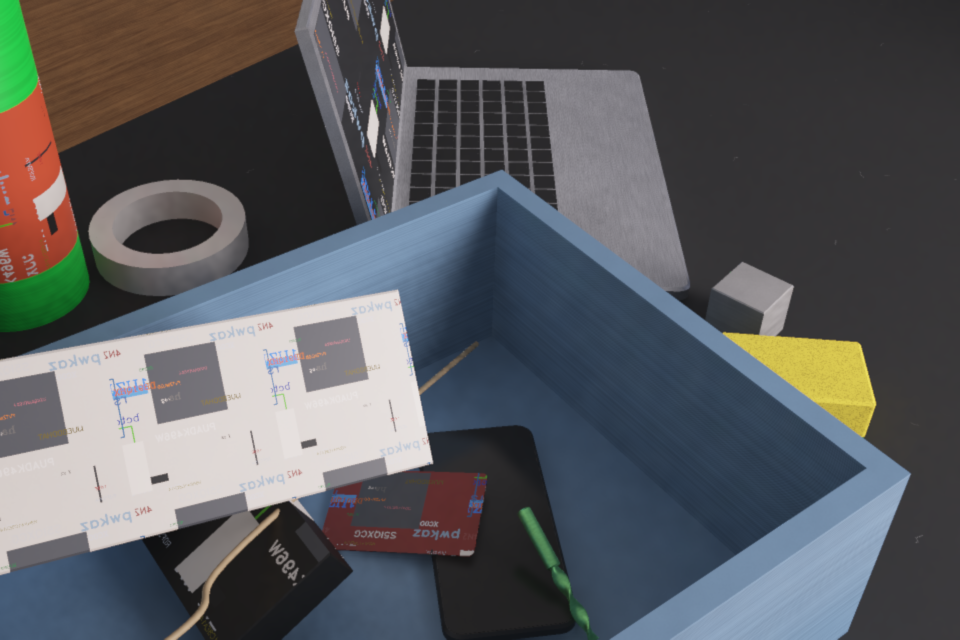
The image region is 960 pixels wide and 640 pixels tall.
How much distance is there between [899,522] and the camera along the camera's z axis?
2.081ft

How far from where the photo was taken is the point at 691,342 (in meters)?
0.572

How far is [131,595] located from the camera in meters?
0.581

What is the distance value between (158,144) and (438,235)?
365 millimetres

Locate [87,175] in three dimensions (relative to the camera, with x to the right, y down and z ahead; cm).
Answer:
(-30.7, -11.3, 88.2)

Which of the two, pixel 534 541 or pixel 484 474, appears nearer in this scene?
pixel 534 541

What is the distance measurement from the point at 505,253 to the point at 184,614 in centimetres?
27.8

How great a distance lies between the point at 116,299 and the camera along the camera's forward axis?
0.768 m

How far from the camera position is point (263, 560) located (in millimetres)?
547

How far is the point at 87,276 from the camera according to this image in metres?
0.776

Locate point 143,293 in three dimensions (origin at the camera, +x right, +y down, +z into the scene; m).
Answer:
(-0.230, -0.018, 0.771)

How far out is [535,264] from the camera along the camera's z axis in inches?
26.22

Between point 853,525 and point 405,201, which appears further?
point 405,201

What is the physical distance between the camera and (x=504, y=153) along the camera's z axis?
35.40 inches

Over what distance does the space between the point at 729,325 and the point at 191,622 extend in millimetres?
400

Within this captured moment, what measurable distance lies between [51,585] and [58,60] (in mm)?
2193

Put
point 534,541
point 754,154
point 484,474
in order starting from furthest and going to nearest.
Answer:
1. point 754,154
2. point 484,474
3. point 534,541
